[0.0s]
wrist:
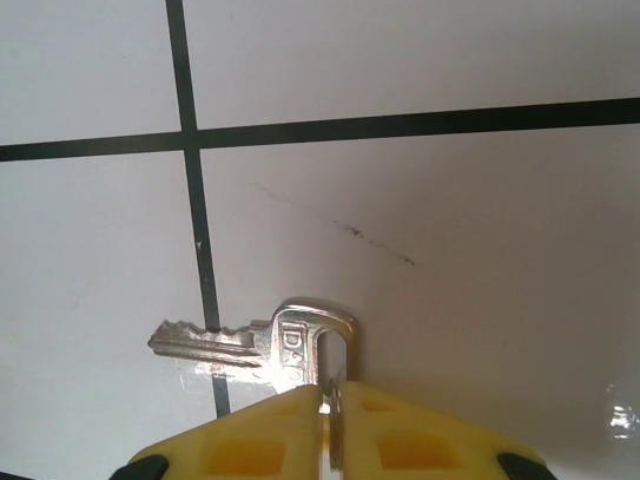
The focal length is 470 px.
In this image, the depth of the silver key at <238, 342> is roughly 4.2 inches.
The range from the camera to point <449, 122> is 3.2 inches.
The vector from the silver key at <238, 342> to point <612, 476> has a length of 3.1 inches.
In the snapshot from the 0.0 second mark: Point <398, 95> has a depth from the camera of 3.3 inches.
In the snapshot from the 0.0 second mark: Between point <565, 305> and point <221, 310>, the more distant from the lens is point <221, 310>.
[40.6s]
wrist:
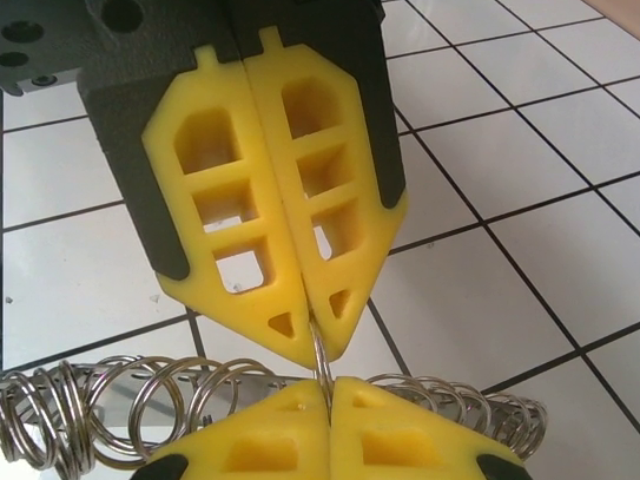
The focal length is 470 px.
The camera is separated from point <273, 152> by 3.3 inches.
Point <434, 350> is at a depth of 10.3 inches.
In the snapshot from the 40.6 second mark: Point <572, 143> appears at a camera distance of 14.7 inches.
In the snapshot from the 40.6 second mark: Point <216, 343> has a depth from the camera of 10.1 inches.
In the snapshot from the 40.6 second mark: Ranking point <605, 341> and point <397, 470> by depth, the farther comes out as point <605, 341>.
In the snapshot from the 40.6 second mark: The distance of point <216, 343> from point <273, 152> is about 7.6 inches.
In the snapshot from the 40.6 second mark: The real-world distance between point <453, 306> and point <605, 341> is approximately 3.5 inches.
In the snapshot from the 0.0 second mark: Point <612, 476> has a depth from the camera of 3.4 inches.
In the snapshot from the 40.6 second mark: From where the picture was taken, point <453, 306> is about 11.0 inches away.
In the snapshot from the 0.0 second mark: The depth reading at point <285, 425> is 2.9 inches.
